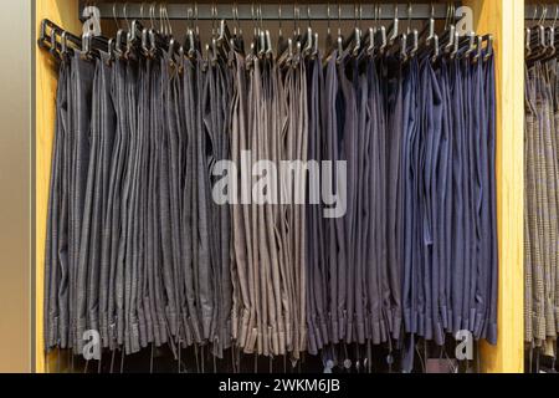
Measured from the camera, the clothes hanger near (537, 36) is 1078mm away.
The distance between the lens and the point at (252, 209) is 1044mm.
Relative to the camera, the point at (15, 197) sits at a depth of 1039mm.
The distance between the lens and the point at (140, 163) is 1054mm.
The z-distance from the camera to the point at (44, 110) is 1076mm.
